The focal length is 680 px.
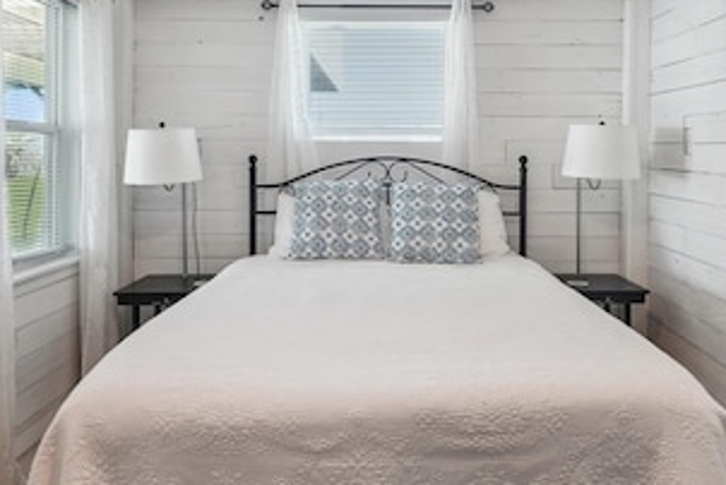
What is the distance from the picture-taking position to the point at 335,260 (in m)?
3.27

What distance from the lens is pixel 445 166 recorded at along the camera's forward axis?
366cm

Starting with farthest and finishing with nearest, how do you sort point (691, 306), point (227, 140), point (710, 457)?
point (227, 140), point (691, 306), point (710, 457)

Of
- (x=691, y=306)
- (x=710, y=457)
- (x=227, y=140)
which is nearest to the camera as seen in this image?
(x=710, y=457)

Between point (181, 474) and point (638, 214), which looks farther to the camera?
point (638, 214)

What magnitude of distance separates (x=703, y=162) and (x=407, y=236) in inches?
54.3

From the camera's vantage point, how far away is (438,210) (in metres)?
3.29

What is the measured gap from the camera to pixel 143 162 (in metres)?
3.30

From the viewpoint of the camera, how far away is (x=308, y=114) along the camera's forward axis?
146 inches

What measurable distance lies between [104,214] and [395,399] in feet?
7.54

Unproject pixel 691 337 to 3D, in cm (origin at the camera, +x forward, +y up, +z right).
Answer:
(319, -43, 154)

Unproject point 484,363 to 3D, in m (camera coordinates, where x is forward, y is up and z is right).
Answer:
(1.73, -0.29, 0.31)

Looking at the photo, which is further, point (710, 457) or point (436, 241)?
point (436, 241)

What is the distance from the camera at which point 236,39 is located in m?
3.71

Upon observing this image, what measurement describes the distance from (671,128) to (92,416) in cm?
291

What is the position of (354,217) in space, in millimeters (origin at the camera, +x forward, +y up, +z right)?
(3339, 138, -35)

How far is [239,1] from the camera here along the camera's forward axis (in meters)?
3.68

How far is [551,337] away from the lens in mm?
1935

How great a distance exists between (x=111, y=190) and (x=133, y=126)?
52 centimetres

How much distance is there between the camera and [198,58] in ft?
12.2

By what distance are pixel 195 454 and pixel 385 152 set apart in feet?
7.99

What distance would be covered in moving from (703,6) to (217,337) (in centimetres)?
255

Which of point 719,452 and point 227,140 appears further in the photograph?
point 227,140
